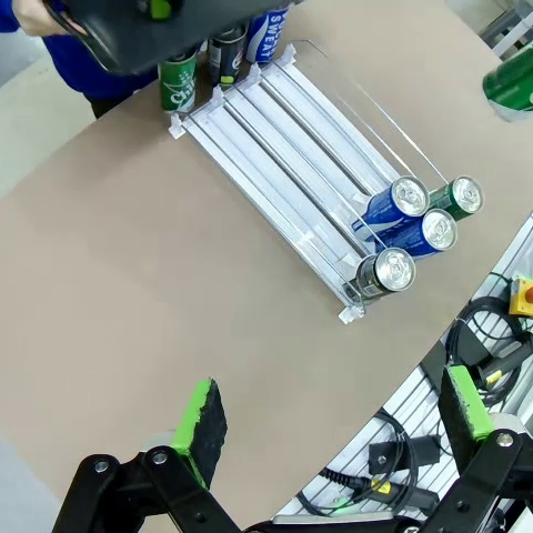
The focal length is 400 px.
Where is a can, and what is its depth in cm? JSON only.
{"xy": [460, 199], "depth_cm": 48.1}
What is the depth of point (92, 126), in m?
0.518
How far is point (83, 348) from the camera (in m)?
0.471
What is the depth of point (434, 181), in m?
0.647
